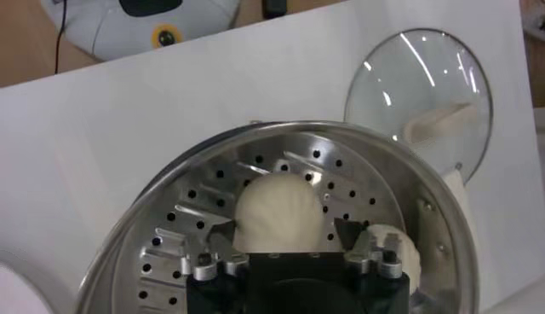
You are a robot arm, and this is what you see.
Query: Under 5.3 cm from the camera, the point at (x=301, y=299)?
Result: no
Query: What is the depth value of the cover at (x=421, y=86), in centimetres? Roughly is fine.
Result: Roughly 45 cm from the viewpoint.
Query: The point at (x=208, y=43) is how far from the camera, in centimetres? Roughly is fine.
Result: About 37 cm.
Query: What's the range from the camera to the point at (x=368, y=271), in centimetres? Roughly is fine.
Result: Close to 15 cm.
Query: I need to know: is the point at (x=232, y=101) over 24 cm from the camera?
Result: yes
